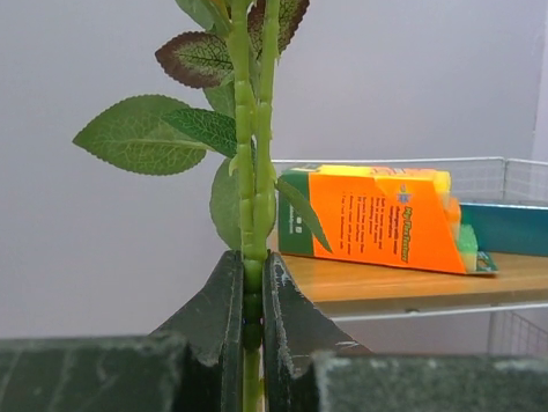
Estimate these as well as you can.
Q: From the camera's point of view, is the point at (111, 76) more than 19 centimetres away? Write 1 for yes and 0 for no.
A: 1
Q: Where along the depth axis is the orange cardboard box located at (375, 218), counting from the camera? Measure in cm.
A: The camera sees the orange cardboard box located at (375, 218) at a depth of 33.8 centimetres.
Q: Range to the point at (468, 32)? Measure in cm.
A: In camera coordinates, the point at (468, 32) has a depth of 53.0 centimetres.
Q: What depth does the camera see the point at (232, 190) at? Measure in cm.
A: In this image, the depth of the point at (232, 190) is roughly 14.5 centimetres.
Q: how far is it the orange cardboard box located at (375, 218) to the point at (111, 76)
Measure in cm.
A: The orange cardboard box located at (375, 218) and the point at (111, 76) sit about 29.7 centimetres from each other.
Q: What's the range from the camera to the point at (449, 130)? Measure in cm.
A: Seen from the camera, the point at (449, 130) lies at a depth of 54.6 centimetres.
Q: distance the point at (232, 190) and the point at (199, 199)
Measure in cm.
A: distance from the point at (232, 190) to the point at (199, 199) is roughly 35.6 centimetres
